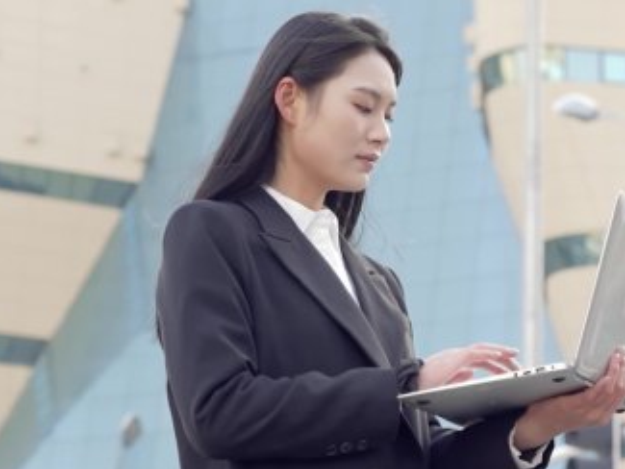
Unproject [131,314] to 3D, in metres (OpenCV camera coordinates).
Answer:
(-4.07, 1.80, 62.03)

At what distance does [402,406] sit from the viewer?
4.13 meters

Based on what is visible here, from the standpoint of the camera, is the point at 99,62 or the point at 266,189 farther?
the point at 99,62

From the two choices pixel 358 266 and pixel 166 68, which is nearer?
pixel 358 266

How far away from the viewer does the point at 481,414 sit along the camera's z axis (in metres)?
4.26

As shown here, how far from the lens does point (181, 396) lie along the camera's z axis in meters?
4.13

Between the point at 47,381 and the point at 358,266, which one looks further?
the point at 47,381

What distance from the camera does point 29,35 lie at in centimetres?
6298

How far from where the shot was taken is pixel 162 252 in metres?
4.25

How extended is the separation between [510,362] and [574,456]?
53.2 ft

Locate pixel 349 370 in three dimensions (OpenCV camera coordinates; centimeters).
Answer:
(6, 21, 422)

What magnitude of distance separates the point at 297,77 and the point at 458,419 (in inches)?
23.6

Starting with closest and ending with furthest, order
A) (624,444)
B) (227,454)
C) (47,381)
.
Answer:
(227,454)
(624,444)
(47,381)

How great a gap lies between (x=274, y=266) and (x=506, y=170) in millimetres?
51564

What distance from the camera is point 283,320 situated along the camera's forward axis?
13.9 feet

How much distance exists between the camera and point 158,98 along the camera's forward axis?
6406 cm

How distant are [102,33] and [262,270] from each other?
59805mm

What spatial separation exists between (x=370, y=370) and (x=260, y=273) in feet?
0.84

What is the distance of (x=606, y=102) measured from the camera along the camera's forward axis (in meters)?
53.1

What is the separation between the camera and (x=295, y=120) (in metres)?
4.39

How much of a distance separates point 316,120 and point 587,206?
4918 centimetres

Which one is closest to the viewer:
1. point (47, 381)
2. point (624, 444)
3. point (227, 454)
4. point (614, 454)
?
point (227, 454)

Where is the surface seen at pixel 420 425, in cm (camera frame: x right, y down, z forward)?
(17, 30, 427)
